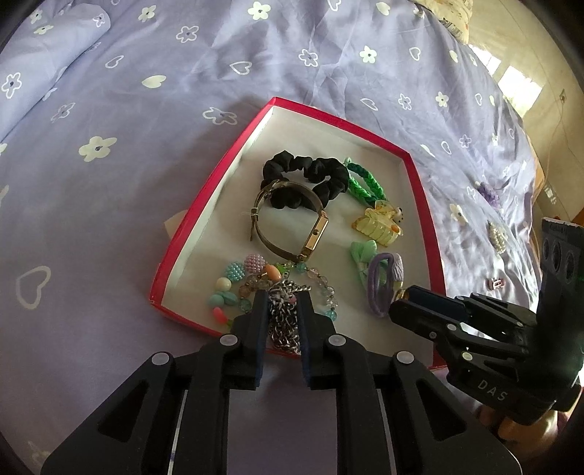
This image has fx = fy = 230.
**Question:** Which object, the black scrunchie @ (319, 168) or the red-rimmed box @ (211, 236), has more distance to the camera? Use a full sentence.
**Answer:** Depth comparison of the black scrunchie @ (319, 168) and the red-rimmed box @ (211, 236): the farther is the black scrunchie.

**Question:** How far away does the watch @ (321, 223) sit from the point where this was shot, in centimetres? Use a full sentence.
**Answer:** The watch @ (321, 223) is at a depth of 15.7 centimetres.

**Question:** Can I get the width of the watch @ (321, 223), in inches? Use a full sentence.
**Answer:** In reality, the watch @ (321, 223) is 2.2 inches wide.

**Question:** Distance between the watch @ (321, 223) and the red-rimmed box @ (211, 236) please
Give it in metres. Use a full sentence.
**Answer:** The 3D distance between the watch @ (321, 223) and the red-rimmed box @ (211, 236) comes to 0.079 metres.

